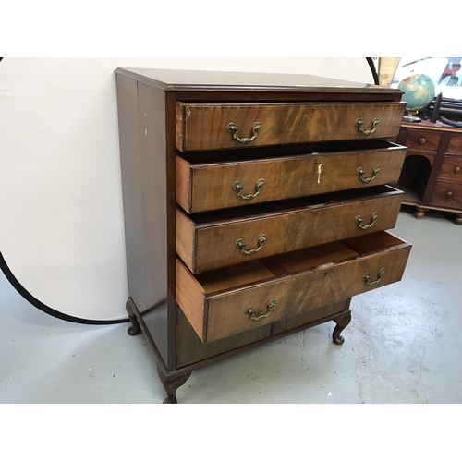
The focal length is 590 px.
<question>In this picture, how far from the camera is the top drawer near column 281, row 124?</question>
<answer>Roughly 1.81 m.</answer>
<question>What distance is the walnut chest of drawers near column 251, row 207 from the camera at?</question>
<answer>Roughly 1.98 m.</answer>
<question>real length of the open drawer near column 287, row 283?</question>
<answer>Roughly 0.79 m.</answer>
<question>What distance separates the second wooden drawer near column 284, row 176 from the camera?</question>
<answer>Roughly 1.86 m.</answer>
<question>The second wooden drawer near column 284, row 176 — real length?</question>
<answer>Roughly 0.72 m.</answer>
